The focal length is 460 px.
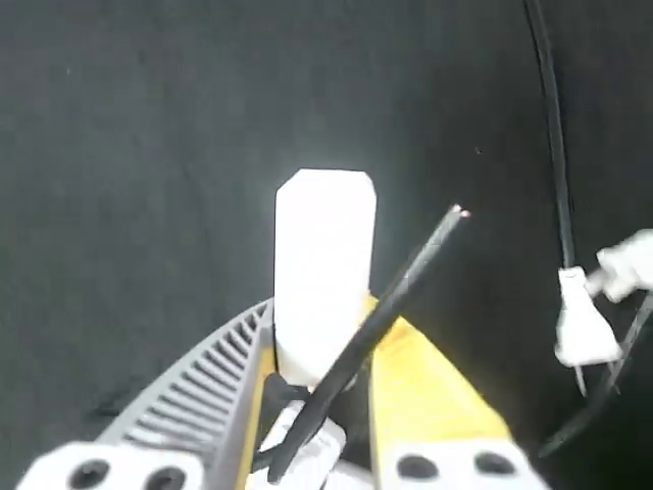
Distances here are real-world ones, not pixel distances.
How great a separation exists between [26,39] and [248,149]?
12.2 cm

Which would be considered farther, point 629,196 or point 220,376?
point 629,196

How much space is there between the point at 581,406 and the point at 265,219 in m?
0.16

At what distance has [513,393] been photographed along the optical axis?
0.21 metres

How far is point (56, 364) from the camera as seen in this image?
232mm

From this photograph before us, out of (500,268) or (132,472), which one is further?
(500,268)

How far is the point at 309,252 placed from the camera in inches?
4.36

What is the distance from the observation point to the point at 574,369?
202 millimetres

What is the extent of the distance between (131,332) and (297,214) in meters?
0.15

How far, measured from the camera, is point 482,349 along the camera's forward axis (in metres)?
0.21

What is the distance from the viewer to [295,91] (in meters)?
0.21

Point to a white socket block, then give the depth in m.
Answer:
(324,256), 0.111 m

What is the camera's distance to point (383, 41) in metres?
0.20

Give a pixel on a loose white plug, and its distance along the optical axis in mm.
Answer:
[584,325], 190 mm

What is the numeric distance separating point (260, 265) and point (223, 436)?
136 mm

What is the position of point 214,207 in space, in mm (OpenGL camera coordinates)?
(-47, 15, -216)

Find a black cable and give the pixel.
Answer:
(398, 287)

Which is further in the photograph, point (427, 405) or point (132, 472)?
point (427, 405)

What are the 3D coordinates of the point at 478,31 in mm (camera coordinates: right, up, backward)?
(69, 88, -197)

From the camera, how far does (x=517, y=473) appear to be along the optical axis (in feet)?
0.24
